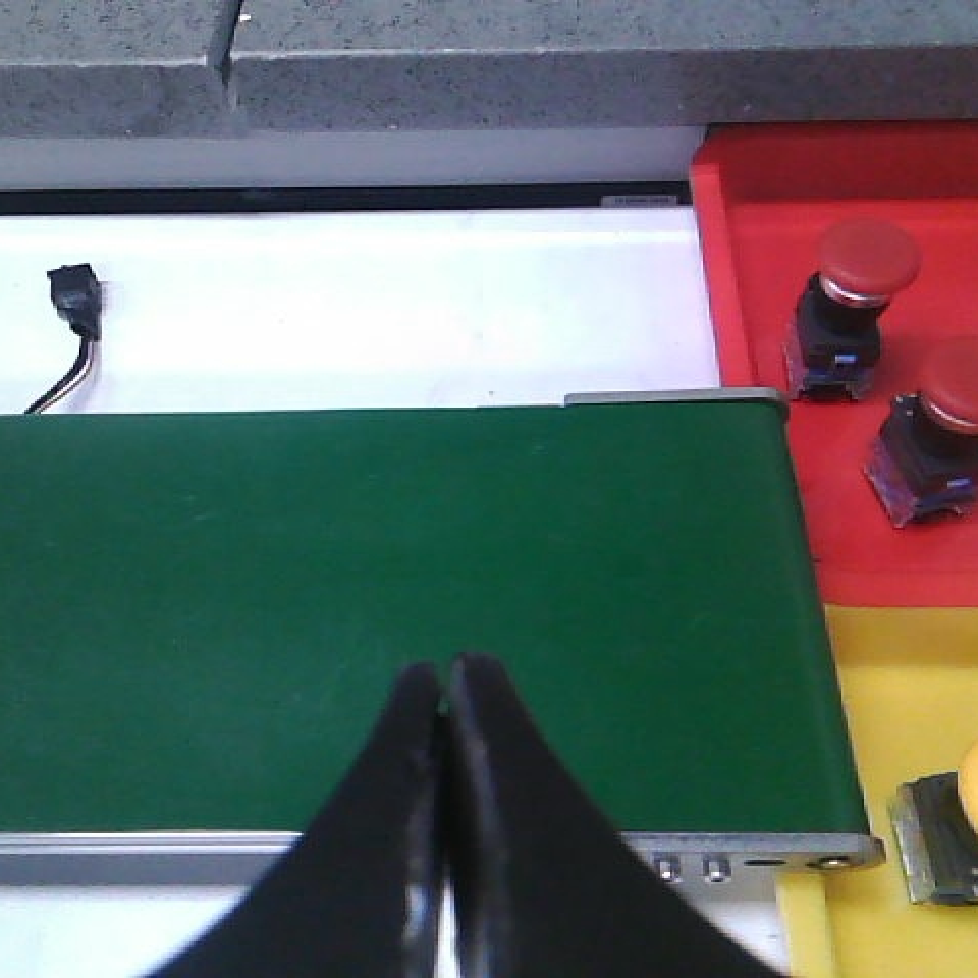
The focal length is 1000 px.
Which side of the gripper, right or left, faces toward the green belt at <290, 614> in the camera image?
left
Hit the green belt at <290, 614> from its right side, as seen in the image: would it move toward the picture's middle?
no
